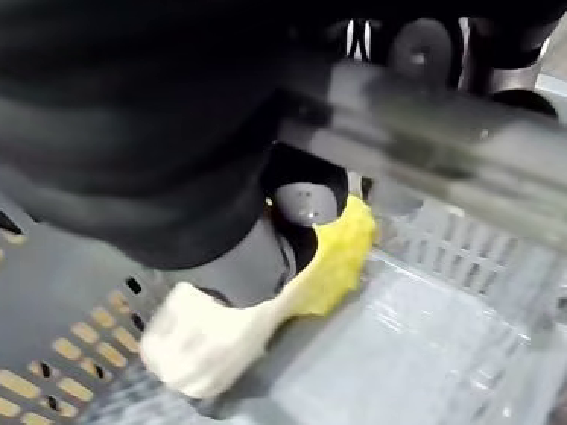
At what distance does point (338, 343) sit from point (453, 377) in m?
0.088

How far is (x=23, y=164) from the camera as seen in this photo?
0.198 feet

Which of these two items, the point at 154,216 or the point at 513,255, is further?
the point at 513,255

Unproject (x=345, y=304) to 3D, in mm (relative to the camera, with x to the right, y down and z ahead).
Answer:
(49, 71, 348)

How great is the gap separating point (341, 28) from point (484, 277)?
0.327 m

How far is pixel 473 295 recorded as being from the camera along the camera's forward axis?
0.356 meters

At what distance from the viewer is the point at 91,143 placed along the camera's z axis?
55 mm

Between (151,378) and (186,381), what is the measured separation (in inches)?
2.78

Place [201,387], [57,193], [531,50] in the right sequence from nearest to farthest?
[57,193] < [531,50] < [201,387]

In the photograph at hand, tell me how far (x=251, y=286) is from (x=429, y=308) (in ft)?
0.958

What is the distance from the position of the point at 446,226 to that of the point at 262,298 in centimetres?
27.8

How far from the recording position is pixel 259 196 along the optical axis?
84 mm

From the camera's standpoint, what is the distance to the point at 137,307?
1.045 ft

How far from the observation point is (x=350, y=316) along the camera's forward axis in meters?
0.343

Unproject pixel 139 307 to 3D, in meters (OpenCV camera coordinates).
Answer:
(-0.099, 0.066, 0.319)

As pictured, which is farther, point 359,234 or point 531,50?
point 359,234

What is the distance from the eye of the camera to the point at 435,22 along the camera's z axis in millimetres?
79

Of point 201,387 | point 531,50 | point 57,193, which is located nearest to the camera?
point 57,193

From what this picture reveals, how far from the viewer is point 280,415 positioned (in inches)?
12.55

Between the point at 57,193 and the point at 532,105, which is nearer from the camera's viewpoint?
the point at 57,193

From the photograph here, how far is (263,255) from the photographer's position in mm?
96

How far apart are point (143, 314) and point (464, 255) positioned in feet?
0.808

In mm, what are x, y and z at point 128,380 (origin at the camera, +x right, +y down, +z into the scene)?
(-114, 125, 343)
